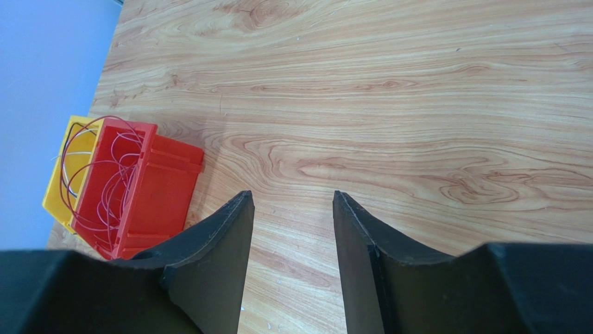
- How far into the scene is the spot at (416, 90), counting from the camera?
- 244 mm
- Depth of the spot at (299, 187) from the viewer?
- 286 mm
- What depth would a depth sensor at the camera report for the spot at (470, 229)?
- 201 mm
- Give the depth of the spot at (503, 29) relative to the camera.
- 217 mm
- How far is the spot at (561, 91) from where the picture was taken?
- 190 mm
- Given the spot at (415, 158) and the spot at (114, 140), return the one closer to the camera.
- the spot at (415, 158)
